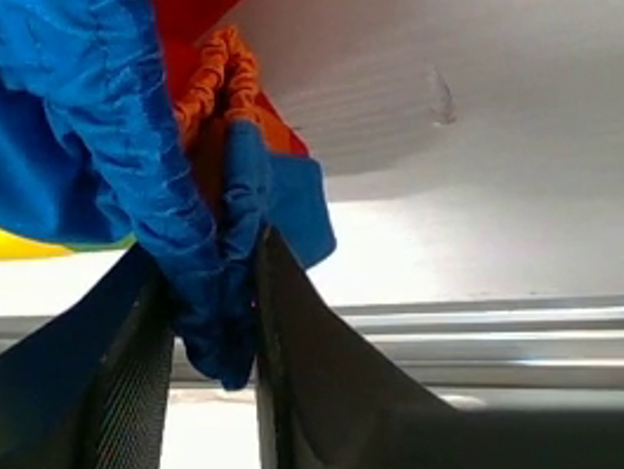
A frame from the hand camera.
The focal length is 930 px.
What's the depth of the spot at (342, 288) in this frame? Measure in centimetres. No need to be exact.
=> 24 centimetres
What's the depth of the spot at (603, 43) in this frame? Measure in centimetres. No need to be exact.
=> 17 centimetres
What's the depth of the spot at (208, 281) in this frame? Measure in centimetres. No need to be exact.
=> 13 centimetres
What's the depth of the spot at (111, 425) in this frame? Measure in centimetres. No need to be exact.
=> 8 centimetres
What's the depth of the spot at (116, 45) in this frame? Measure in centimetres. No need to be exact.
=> 12 centimetres
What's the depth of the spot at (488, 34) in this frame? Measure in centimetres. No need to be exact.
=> 18 centimetres
